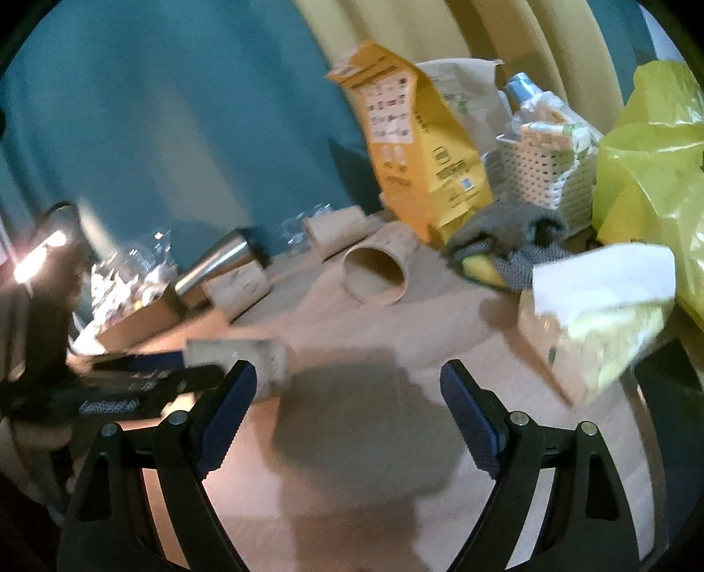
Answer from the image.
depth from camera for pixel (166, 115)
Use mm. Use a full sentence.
Pixel (166, 115) appears at a camera distance of 320 mm.
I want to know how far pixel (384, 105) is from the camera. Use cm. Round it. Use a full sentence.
The depth of pixel (384, 105) is 27 cm.
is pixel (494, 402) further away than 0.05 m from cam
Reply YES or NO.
YES
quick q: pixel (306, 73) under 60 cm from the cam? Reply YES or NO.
YES
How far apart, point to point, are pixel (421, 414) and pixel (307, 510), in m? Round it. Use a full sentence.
The estimated distance from pixel (307, 510) to pixel (421, 414) is 0.11 m.
